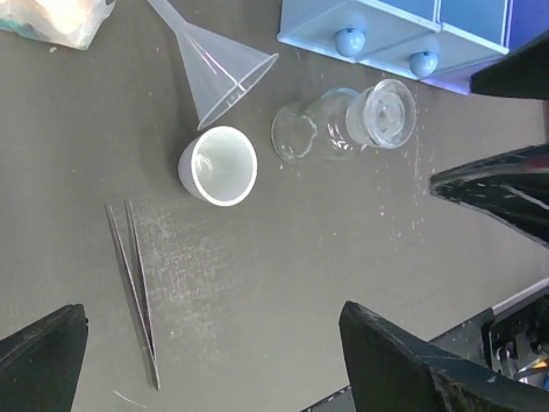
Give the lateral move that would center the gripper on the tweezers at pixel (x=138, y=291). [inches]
left 1.8in
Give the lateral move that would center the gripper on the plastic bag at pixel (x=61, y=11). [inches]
left 2.9in
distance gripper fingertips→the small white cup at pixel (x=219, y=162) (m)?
0.161m
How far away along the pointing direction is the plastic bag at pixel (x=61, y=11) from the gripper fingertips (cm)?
15.1cm
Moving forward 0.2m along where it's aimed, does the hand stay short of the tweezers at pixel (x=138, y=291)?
no
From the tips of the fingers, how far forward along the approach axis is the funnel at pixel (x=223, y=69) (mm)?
164mm
